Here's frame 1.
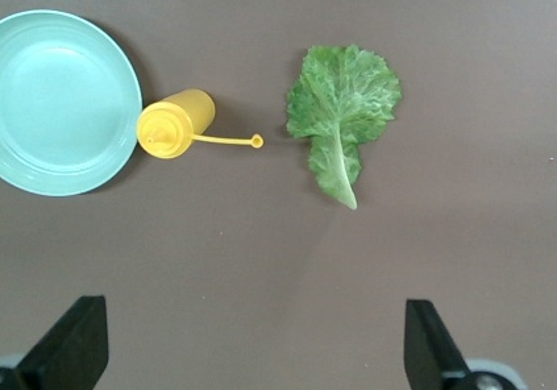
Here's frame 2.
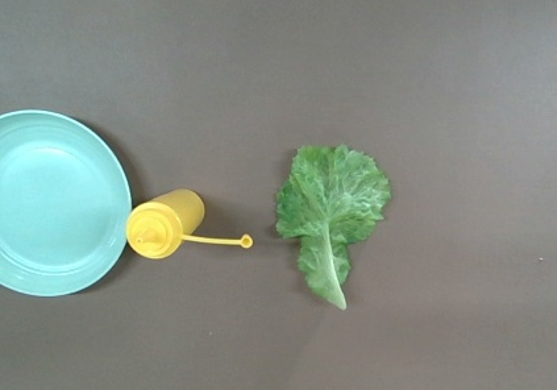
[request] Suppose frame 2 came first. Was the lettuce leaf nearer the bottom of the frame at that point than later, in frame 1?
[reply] yes
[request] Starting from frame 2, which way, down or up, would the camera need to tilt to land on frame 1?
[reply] down
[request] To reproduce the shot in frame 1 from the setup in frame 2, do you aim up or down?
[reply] down
